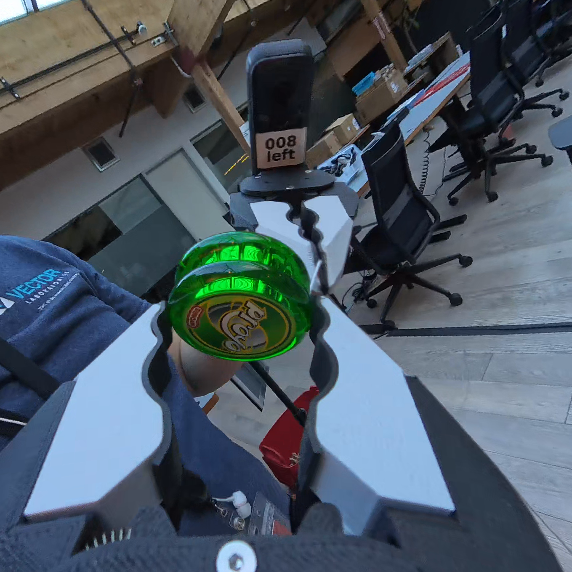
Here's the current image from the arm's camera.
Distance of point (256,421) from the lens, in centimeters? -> 221.3 centimeters
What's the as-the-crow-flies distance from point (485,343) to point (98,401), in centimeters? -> 191.8 centimeters
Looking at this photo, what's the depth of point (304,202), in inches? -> 9.6 inches
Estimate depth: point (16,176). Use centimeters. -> 441.8 centimeters
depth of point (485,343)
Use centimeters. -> 171.2 centimeters
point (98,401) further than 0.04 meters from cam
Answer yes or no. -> yes
